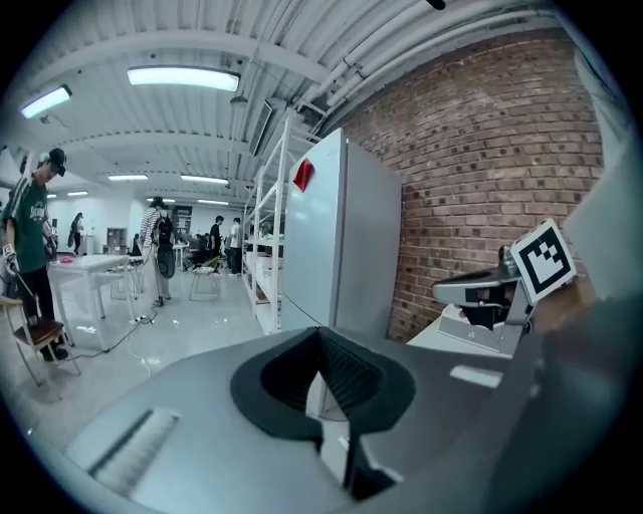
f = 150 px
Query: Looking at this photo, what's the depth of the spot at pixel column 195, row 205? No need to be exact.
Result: Around 3.9 m.
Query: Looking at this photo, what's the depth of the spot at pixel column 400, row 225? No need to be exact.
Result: Around 0.9 m.
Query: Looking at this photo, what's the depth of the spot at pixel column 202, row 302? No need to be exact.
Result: Around 2.1 m.
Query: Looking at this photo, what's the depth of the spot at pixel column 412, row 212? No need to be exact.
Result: Around 0.9 m.
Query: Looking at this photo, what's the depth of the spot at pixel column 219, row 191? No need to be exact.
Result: Around 4.1 m.
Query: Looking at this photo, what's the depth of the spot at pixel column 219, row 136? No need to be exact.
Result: Around 2.1 m.
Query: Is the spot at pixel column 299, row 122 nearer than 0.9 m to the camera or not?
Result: No.
